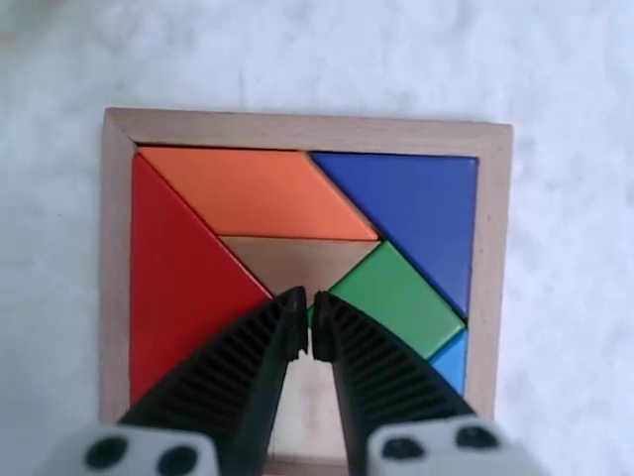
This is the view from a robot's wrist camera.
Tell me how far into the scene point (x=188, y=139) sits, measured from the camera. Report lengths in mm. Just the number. 132
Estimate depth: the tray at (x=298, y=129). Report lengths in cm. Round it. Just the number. 13
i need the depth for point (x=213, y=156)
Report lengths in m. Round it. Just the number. 0.13
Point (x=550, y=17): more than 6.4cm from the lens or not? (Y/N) Y
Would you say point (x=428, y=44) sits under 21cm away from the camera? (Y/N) Y
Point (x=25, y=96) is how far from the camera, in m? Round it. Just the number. 0.14
